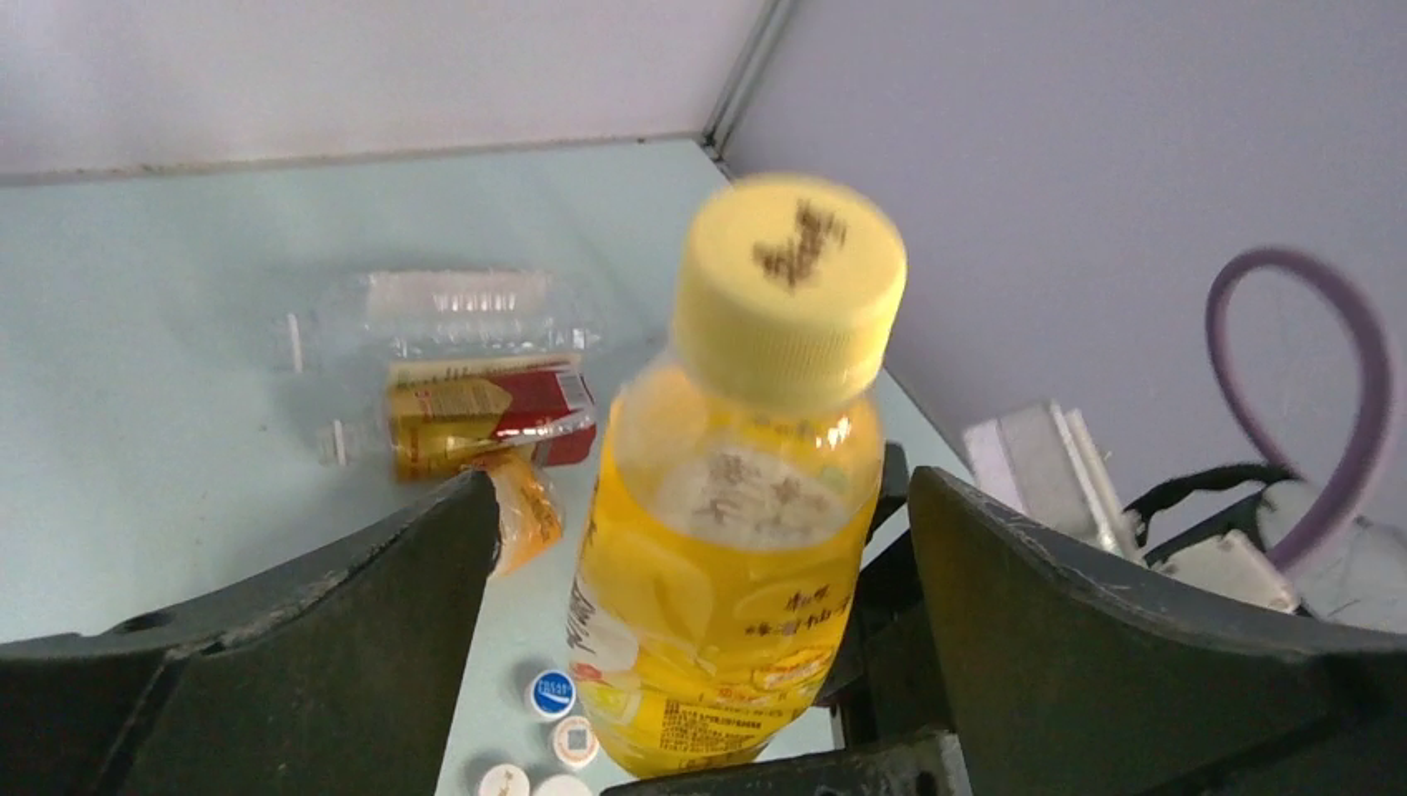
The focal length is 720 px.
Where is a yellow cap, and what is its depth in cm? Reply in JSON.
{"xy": [793, 269], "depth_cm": 8.6}
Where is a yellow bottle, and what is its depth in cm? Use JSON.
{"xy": [745, 435], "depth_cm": 11.1}
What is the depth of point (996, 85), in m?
0.705
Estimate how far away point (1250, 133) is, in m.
0.575
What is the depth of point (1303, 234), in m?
0.568
